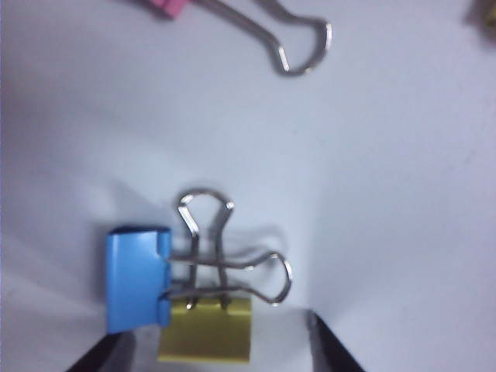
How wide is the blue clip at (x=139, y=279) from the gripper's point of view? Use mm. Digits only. 16
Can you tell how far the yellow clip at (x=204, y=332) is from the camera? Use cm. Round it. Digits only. 10
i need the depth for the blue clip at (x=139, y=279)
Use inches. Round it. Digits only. 4
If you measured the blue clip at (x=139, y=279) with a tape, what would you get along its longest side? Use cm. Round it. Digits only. 3
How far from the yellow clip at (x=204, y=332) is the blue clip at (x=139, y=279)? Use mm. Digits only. 23
